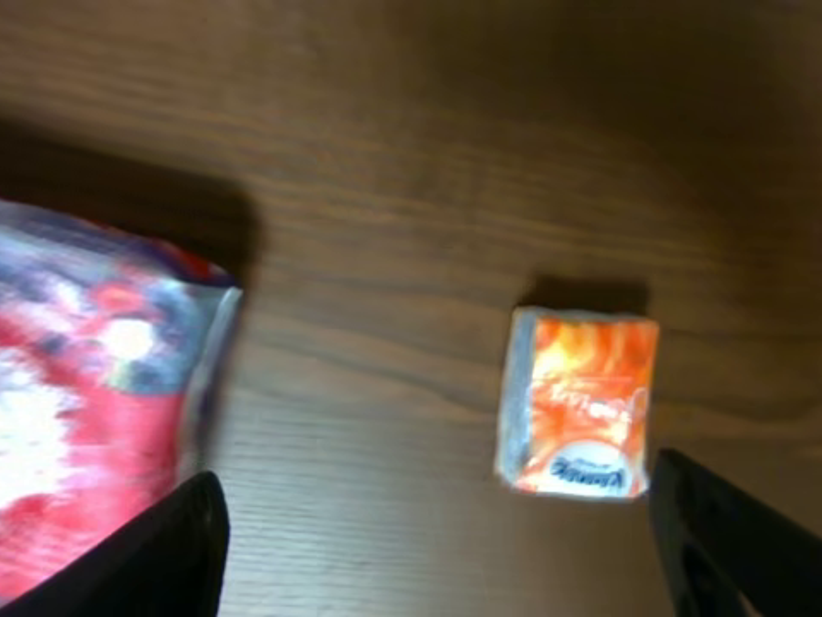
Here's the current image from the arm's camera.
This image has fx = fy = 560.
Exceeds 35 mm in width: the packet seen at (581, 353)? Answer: Yes
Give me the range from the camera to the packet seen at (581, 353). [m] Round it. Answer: 0.21
